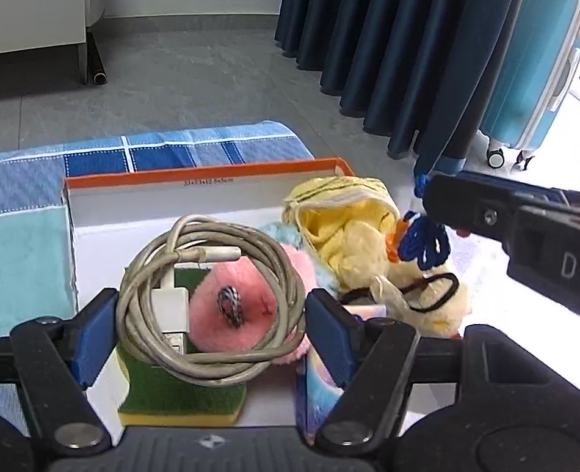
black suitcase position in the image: Not in this picture.
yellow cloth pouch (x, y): (345, 230)
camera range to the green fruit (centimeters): Green fruit not found.
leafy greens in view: No.
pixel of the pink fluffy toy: (254, 319)
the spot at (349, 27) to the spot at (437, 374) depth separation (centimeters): 98.6
